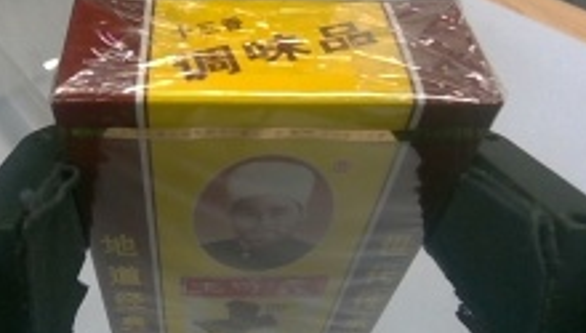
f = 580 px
What is the depth value of the spot at pixel x=331, y=94, in cm? Digits only. 6.8
Check whether the distance from the camera to the spot at pixel x=137, y=113 is below 14 cm. Yes or no? Yes.
From the camera's point of view, which is nearer: the spot at pixel x=350, y=323 or the spot at pixel x=89, y=190? spot at pixel x=89, y=190
